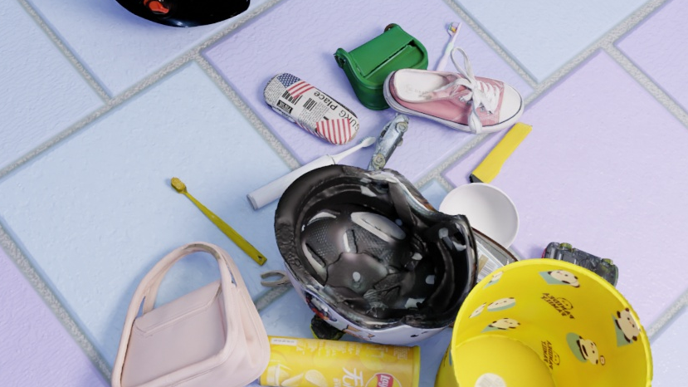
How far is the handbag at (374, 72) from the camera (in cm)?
121.5
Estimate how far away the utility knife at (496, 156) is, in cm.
120.4
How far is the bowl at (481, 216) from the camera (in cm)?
113.1
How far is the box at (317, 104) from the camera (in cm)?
118.6
